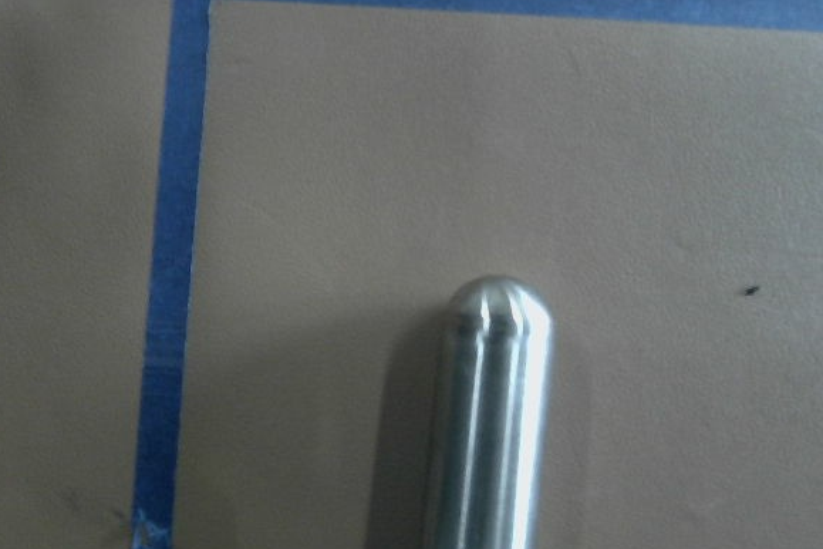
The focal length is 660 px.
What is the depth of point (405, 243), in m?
0.155
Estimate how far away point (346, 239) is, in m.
0.156
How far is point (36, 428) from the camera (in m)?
0.154
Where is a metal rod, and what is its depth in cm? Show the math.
Position in the image: (495, 350)
Edges: (435, 419), (541, 429)
Size in the image = sqrt((541 - 435)**2 + (429 - 419)**2) = 106 px
Actual size ~ 2.3 cm
Depth = focal length * actual size / size in the image = 660 * 2.3 / 106 = 14.3 cm
